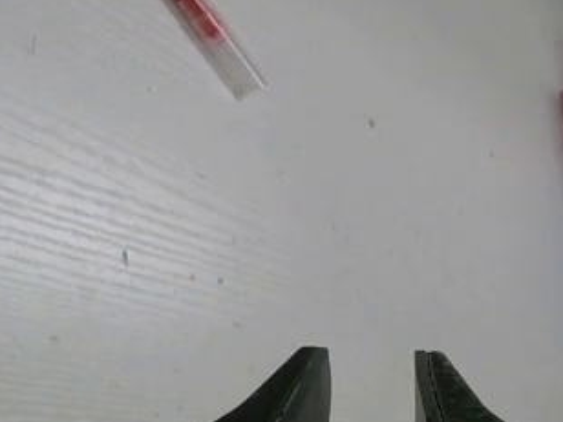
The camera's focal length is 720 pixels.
> Does pixel (317,77) sit beyond the 6 inches mark from the camera?
A. Yes B. No
A
> Estimate depth: pixel (59,141).
A. 10.7 inches B. 3.1 inches C. 7.0 inches D. 4.7 inches
A
> camera to pixel (514,282) distance pls
A. 37.5 inches B. 18.2 inches C. 4.3 inches D. 8.8 inches
B
> Which of the two, pixel (417,8) or pixel (150,6), is further from the camera?
A. pixel (417,8) B. pixel (150,6)
A
